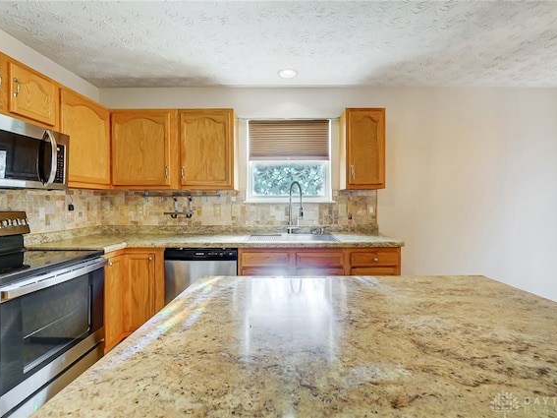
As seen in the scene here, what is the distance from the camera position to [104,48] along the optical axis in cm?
228

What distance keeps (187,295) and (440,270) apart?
2887 millimetres

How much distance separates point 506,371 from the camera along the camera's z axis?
0.53 metres

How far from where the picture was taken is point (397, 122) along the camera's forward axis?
3006 millimetres

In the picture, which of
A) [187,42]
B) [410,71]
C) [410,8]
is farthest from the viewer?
[410,71]

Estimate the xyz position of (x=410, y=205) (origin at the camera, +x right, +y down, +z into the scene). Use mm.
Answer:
(1422, -43, 3026)

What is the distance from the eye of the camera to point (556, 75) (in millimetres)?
2683

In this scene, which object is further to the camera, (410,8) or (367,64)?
(367,64)

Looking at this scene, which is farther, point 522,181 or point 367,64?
point 522,181

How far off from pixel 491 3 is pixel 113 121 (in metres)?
3.06

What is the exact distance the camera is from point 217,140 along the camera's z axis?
272cm

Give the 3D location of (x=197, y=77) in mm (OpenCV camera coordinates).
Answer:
(-782, -1284, 2785)

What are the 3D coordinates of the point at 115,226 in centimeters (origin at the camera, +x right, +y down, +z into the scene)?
(-173, 19, 306)

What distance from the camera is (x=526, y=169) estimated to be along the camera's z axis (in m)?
2.98

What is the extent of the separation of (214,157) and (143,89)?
1.19m

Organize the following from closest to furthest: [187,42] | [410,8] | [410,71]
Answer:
1. [410,8]
2. [187,42]
3. [410,71]

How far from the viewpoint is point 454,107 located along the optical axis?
300 centimetres

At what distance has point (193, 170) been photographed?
2727 millimetres

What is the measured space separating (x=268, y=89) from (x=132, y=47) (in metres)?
1.31

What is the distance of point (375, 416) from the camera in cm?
42

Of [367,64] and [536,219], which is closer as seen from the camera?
[367,64]

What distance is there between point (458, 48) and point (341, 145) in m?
1.22

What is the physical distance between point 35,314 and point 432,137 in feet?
11.7
